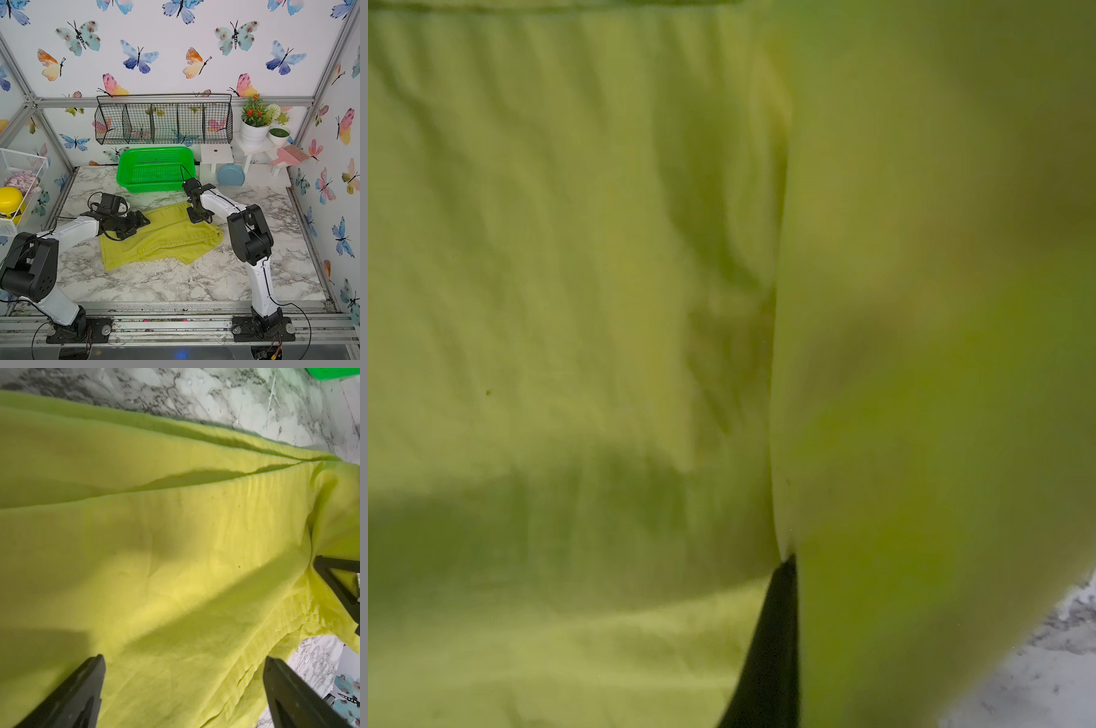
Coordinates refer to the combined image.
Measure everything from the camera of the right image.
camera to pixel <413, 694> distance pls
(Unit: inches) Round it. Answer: 4 in
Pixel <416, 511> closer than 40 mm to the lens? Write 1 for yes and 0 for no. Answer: 0
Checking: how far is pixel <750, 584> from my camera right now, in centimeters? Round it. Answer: 10 cm
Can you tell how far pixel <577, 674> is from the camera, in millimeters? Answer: 115 mm
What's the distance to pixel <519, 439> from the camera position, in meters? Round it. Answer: 0.09 m
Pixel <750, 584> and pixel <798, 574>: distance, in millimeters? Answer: 23 mm
